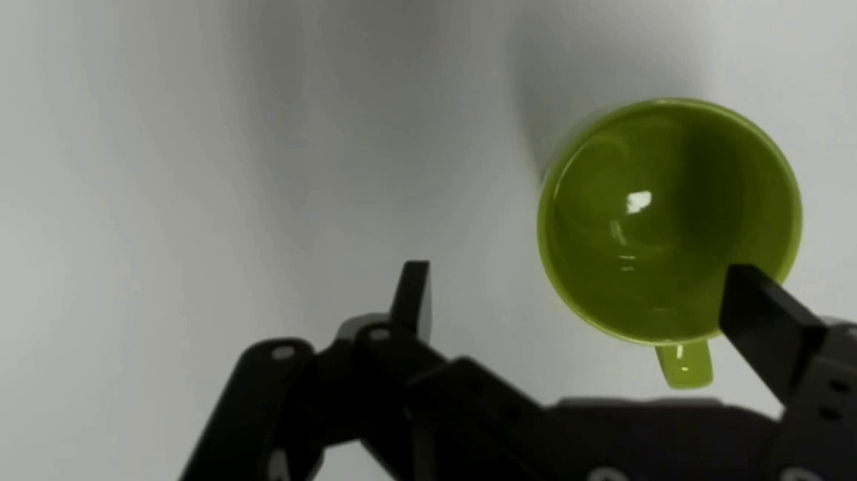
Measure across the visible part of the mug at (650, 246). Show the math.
Actual size ≈ 8.6 cm
Endpoints: (593, 325), (743, 118)
Size in the image = √((743 − 593)² + (325 − 118)²) = 256 px
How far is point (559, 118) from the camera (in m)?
0.269
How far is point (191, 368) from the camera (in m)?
0.334
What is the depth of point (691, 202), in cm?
26.3
